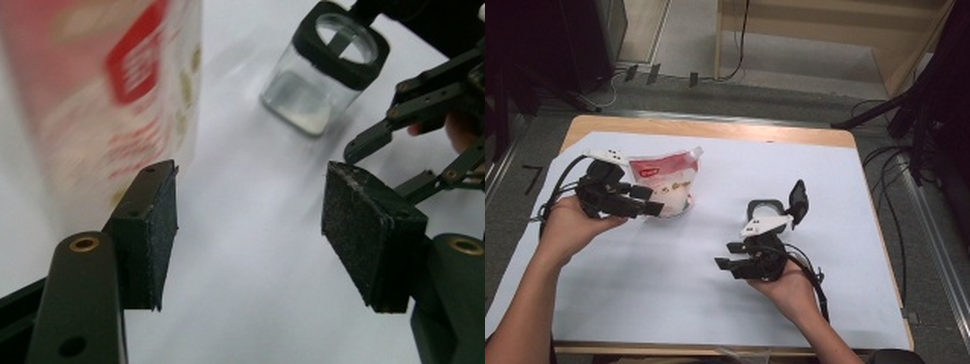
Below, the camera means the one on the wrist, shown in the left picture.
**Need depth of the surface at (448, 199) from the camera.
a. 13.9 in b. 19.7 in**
a.

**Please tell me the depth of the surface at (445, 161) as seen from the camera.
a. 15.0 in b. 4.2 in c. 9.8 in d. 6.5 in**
a.

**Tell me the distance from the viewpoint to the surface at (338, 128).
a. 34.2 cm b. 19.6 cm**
a.

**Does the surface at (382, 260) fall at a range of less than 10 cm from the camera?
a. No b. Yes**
b.

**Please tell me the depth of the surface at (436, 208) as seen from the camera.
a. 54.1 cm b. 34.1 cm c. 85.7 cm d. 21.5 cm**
b.

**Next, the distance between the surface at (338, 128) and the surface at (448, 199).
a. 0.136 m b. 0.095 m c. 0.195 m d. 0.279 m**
a.

